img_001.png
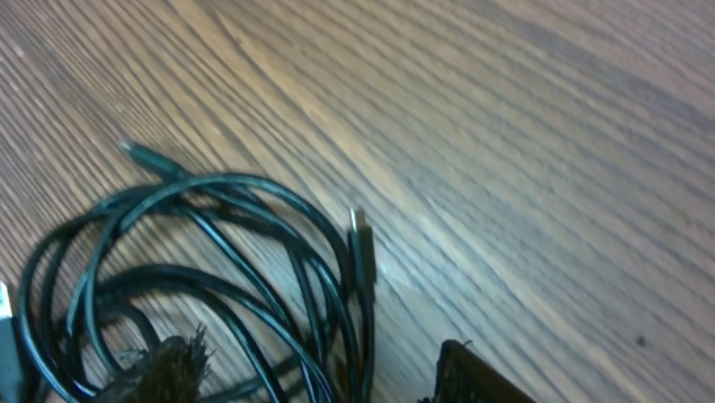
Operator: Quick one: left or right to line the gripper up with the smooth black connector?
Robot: left
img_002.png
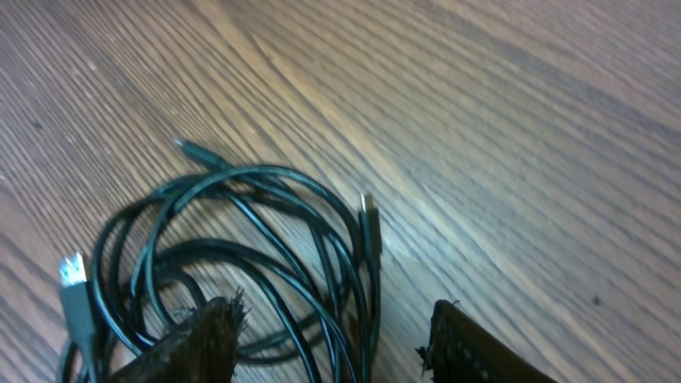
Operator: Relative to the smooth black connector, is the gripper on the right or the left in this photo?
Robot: right
